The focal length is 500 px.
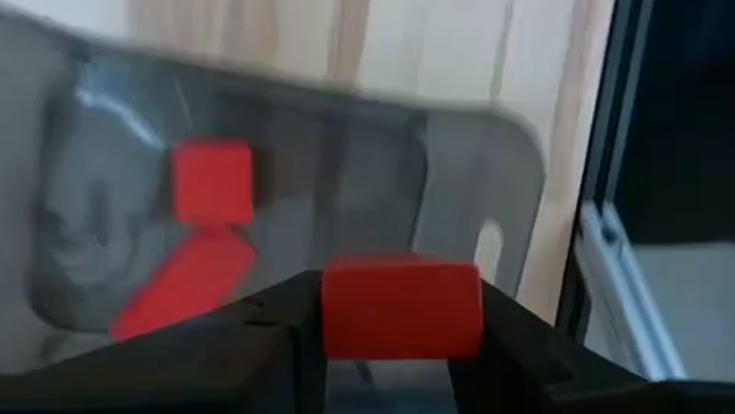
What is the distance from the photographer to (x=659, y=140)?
10.90 inches

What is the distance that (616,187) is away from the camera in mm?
275

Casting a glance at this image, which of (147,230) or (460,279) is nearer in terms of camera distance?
(460,279)

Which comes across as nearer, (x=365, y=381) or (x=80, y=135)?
(x=80, y=135)

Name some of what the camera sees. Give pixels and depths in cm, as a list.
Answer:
- red block [401,305]: 8.3 cm

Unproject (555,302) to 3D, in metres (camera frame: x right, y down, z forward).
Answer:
(0.103, 0.053, 0.281)

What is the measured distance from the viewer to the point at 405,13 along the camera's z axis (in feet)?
0.759

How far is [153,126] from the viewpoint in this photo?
21.2 cm

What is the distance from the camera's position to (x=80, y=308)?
0.218 metres

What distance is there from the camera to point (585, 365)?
0.067 meters

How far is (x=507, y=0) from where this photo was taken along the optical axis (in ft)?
0.797

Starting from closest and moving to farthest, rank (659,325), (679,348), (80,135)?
(80,135)
(659,325)
(679,348)

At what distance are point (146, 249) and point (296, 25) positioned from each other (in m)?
0.122

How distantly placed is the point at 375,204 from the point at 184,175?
9.1 cm

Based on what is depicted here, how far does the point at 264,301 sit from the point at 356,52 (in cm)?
16.6

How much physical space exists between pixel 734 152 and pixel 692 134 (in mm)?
31

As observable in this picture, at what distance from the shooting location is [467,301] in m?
0.083

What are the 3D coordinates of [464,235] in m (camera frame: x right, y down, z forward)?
(0.050, 0.015, 0.260)
